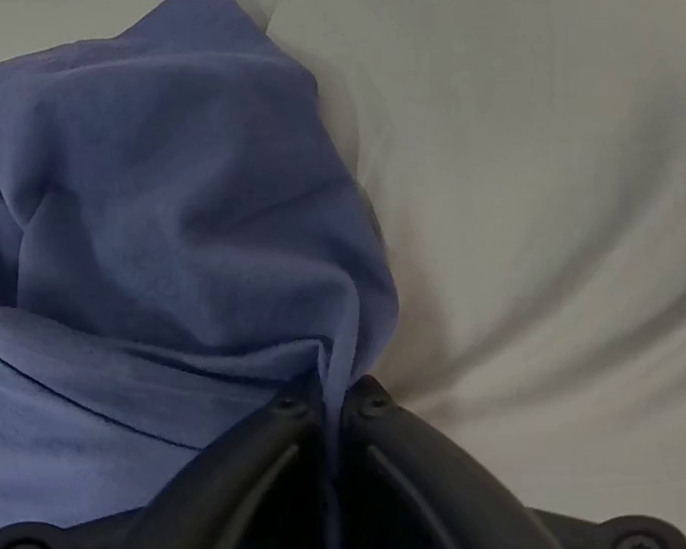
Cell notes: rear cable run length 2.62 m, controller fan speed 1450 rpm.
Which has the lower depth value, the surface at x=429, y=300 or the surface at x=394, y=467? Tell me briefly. The nearer one is the surface at x=394, y=467.
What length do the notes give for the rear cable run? The notes list the rear cable run as 2.62 m long.
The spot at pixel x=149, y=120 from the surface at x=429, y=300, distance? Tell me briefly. roughly 8.9 centimeters
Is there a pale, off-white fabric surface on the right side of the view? Yes, the right side shows a pale, off-white fabric surface.
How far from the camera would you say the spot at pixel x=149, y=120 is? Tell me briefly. It's 10.5 centimeters away.
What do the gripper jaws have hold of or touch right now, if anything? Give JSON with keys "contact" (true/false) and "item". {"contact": true, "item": "a pinched fold of blue fabric"}
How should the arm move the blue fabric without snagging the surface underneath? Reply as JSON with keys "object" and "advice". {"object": "blue fabric", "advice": "Keep a firm pinch on the fold, lift slowly straight up until it clears the pale surface, then move sideways."}
